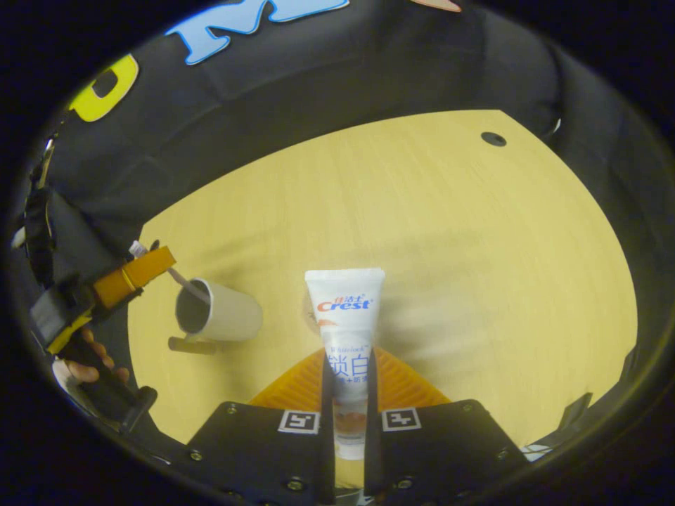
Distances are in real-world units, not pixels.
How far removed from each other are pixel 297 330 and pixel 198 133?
1.715 ft

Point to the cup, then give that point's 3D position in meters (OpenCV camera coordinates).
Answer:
(217, 311), at (-0.128, 0.069, 0.206)

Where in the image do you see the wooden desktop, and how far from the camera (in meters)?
(459, 232), 0.258 meters

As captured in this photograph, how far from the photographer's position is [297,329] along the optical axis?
26.3cm

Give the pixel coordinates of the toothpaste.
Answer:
(348, 330)

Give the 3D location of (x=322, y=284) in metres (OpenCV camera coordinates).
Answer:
(-0.009, 0.020, 0.126)

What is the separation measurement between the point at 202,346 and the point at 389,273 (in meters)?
0.28

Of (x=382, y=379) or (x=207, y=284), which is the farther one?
(x=207, y=284)

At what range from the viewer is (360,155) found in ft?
1.25

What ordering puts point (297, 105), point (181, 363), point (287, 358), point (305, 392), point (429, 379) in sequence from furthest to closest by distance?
1. point (297, 105)
2. point (181, 363)
3. point (287, 358)
4. point (429, 379)
5. point (305, 392)

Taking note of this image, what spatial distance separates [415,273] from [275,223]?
236 mm

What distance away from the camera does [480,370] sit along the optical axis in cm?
17.6

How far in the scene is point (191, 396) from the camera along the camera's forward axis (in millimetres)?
250

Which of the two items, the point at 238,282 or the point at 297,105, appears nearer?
the point at 238,282

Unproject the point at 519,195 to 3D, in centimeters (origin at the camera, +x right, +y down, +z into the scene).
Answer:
(27.7, -10.3, 24.8)

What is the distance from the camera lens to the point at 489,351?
7.18 inches

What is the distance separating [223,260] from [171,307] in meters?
0.17

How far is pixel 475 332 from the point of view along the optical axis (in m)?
0.20

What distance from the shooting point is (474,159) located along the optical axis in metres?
0.30

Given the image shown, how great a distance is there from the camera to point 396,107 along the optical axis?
40.3 cm
